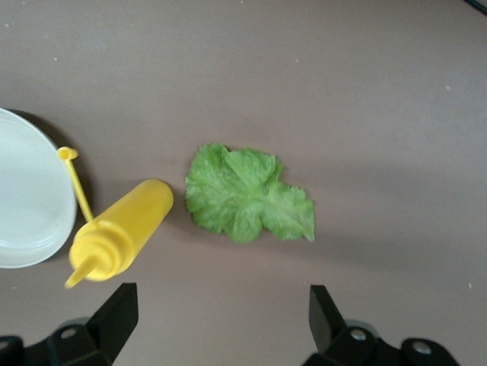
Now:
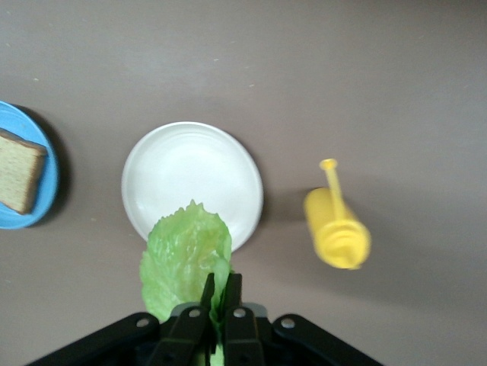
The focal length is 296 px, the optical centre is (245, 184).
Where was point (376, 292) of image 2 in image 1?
[228, 292]
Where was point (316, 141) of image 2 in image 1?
[141, 125]
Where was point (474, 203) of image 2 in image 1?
[319, 191]
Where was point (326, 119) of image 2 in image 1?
[147, 98]
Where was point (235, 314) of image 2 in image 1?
on the gripper
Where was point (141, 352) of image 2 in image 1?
on the gripper
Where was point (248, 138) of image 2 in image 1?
[63, 123]
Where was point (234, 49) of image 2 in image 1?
[28, 13]
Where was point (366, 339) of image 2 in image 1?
[224, 342]
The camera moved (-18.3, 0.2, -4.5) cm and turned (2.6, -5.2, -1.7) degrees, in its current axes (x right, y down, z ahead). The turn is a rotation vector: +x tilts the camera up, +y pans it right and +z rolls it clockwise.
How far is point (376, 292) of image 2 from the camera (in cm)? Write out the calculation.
In image 1: (228, 292)
Lens distortion: small
Corrected for the turn = (228, 292) rotated by (-2.6, 5.2, 1.7) degrees = (251, 307)
Shift in x = 251 − 376 = -125 px
Pixels from centre = 251 − 245 = 6 px
Depth = (focal length × move right − pixels from centre × move ahead) ÷ shift = (296 × (-18.3) − 6 × (-4.5)) ÷ (-125) = (-5416.8 − (-27)) ÷ (-125) = -5389.8 ÷ (-125) = 43.1 cm
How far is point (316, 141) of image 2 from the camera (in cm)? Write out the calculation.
In image 1: (141, 125)
Lens distortion: small
Corrected for the turn = (141, 125) rotated by (-2.6, 5.2, 1.7) degrees = (173, 138)
Shift in x = 173 − 316 = -143 px
Pixels from centre = 173 − 245 = -72 px
Depth = (focal length × move right − pixels from centre × move ahead) ÷ shift = (296 × (-18.3) − (-72) × (-4.5)) ÷ (-143) = (-5416.8 − 324) ÷ (-143) = -5740.8 ÷ (-143) = 40.1 cm
